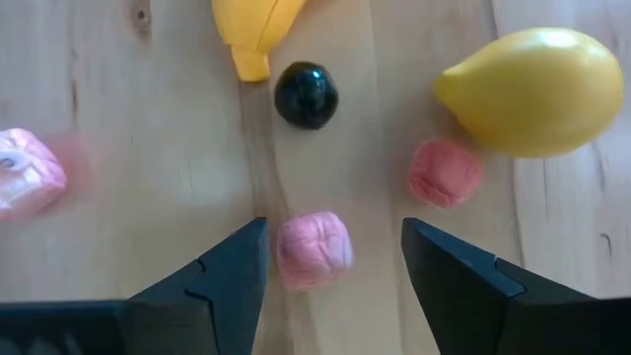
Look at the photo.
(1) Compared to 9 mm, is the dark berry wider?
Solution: yes
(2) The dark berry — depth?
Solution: ~110 mm
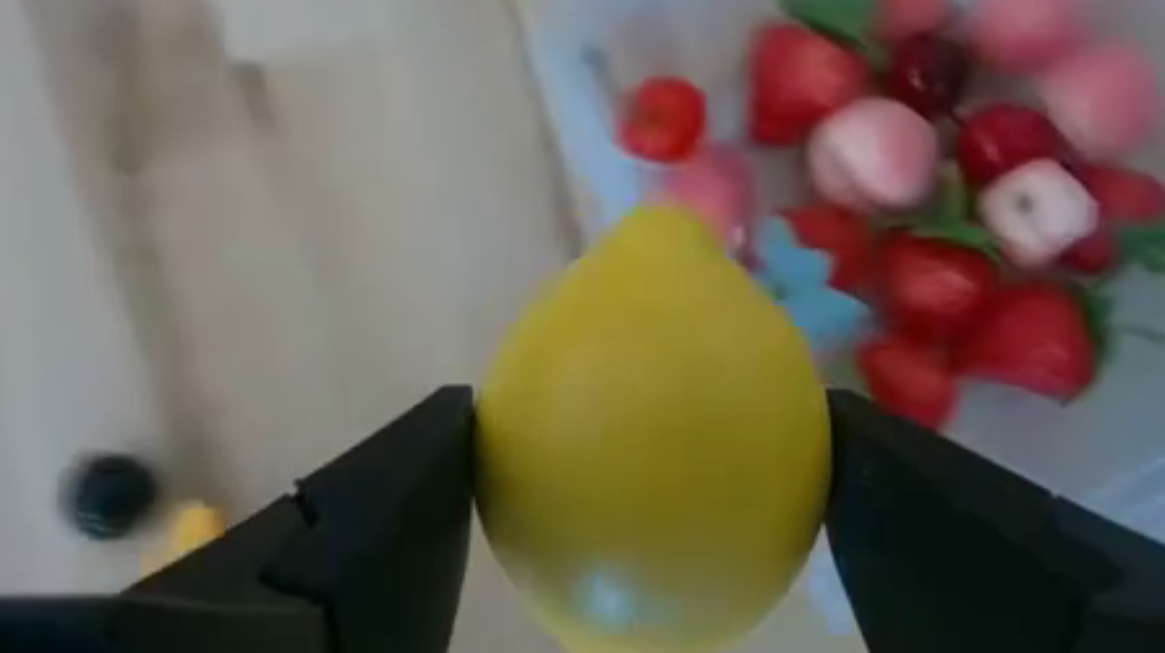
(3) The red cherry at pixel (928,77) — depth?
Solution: ~230 mm
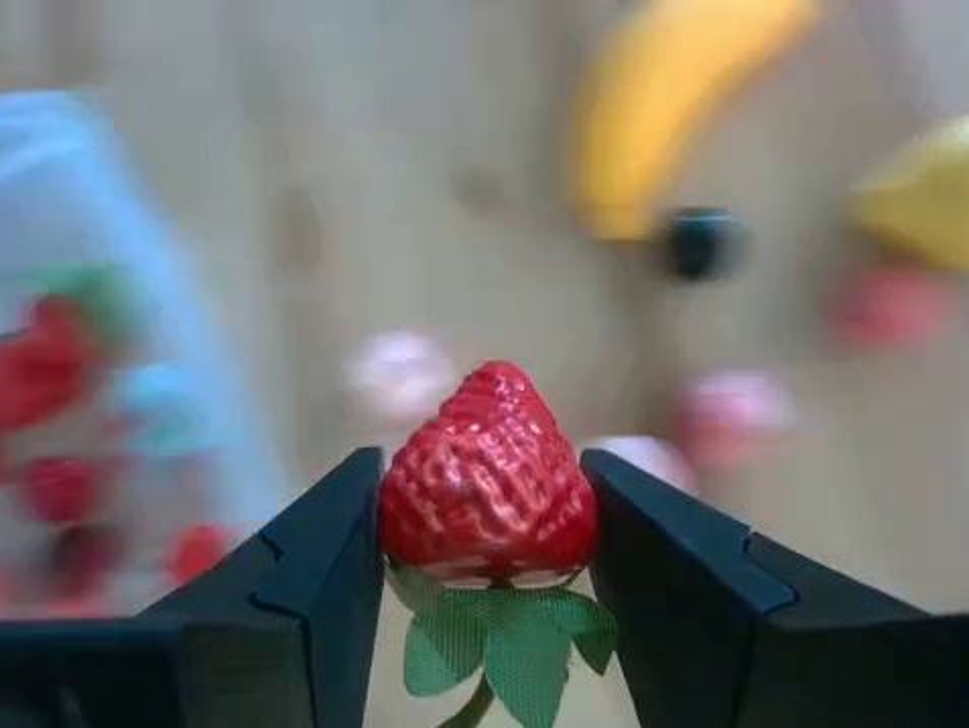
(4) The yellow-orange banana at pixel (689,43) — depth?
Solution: ~194 mm
